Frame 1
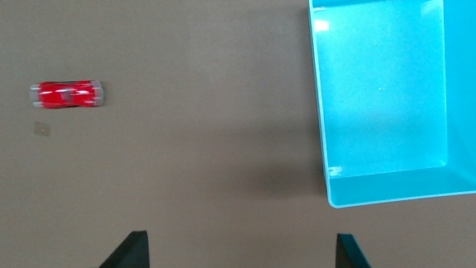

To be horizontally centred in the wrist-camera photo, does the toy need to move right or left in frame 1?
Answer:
Right
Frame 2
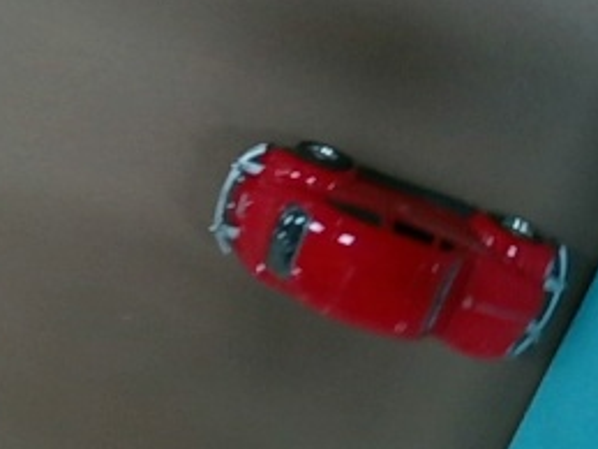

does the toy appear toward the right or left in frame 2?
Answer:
Right
